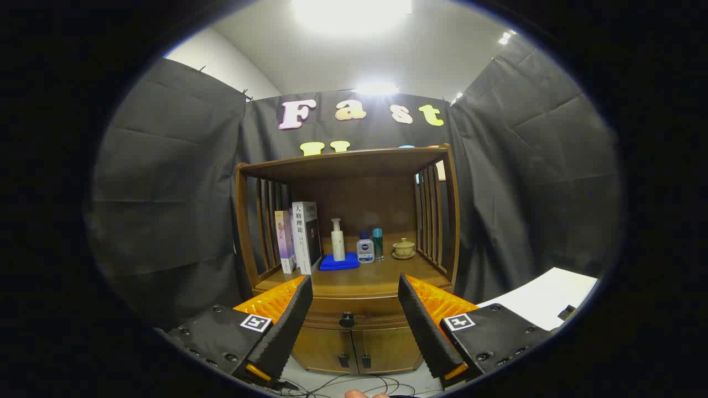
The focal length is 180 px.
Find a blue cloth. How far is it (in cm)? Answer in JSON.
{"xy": [350, 263], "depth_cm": 57.9}
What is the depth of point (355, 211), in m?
0.73
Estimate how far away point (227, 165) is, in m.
0.88
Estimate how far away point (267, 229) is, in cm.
54.0
